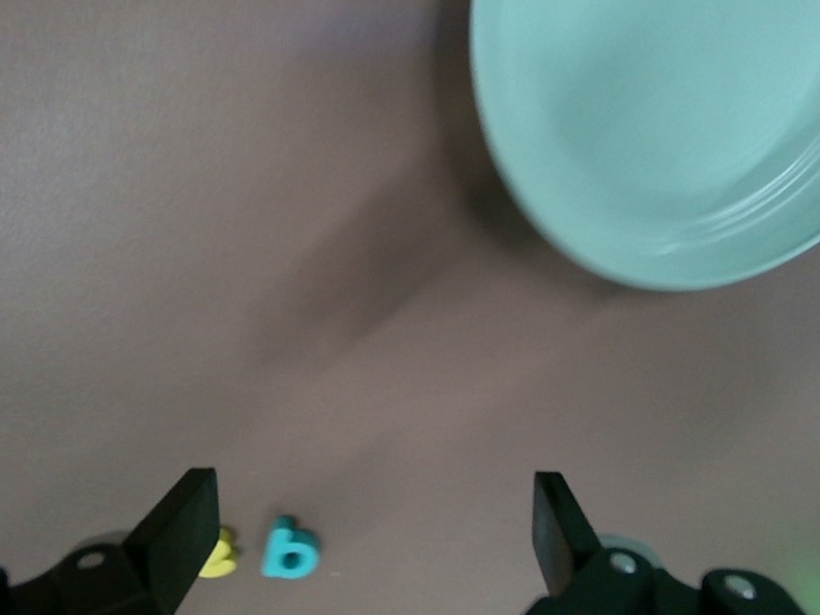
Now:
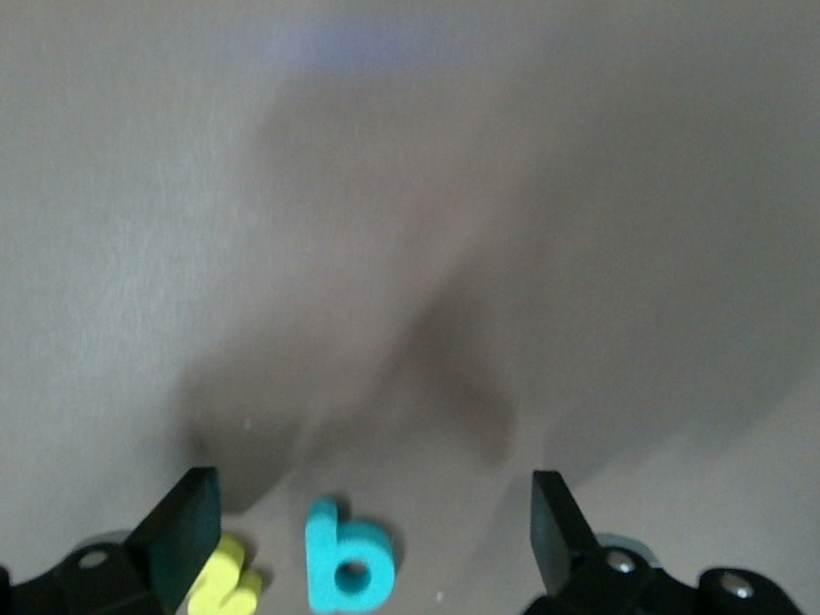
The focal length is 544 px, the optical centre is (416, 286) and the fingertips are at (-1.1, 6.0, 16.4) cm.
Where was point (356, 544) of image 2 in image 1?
[299, 544]
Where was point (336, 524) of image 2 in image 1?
[290, 532]
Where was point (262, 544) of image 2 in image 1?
[242, 533]
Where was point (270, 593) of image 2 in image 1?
[241, 560]
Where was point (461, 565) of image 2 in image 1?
[354, 558]
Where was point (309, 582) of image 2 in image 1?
[265, 559]
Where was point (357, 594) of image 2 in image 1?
[293, 569]
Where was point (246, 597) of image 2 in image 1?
[229, 562]
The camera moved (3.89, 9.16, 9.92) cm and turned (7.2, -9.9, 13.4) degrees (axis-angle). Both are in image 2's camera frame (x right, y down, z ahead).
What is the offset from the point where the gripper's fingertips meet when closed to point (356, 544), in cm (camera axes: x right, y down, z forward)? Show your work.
In image 1: (299, 544)
Lens distortion: small
Without the rotation = (299, 544) rotated by (-7.2, 9.9, -13.4) degrees = (464, 640)
Disparity in x = 464 − 356 = 108 px
Pixels from centre = 464 − 416 = 48 px
Depth = (focal length × move right − pixels from centre × move ahead) / disparity = (544 × 3.89 − 48 × 9.92) / 108 = (2116.16 − 476.16) / 108 = 1640 / 108 = 15.2 cm
Right of the camera = (x − centre x) × depth / focal length = (356 − 416) × 15.2 / 544 = -1.7 cm
Down from the camera = (y − centre y) × depth / focal length = (544 − 286) × 15.2 / 544 = 7.2 cm
From the fingertips = (right, down, depth) − fingertips = (-1.7, 7.2, 15.2) − (-1.1, 6.0, 16.4) = (-0.6, 1.2, -1.2) cm
If I closed now, would that point be between the fingertips? maybe
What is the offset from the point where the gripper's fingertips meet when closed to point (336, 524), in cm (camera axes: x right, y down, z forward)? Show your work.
In image 1: (290, 532)
Lens distortion: small
Without the rotation = (290, 532) rotated by (-7.2, 9.9, -13.4) degrees = (451, 628)
Disparity in x = 451 − 336 = 115 px
Pixels from centre = 451 − 416 = 35 px
Depth = (focal length × move right − pixels from centre × move ahead) / disparity = (544 × 3.89 − 35 × 9.92) / 115 = (2116.16 − 347.2) / 115 = 1768.96 / 115 = 15.4 cm
Right of the camera = (x − centre x) × depth / focal length = (336 − 416) × 15.4 / 544 = -2.3 cm
Down from the camera = (y − centre y) × depth / focal length = (524 − 286) × 15.4 / 544 = 6.7 cm
From the fingertips = (right, down, depth) − fingertips = (-2.3, 6.7, 15.4) − (-1.1, 6.0, 16.4) = (-1.2, 0.7, -1.0) cm
If I closed now, would that point be between the fingertips? yes
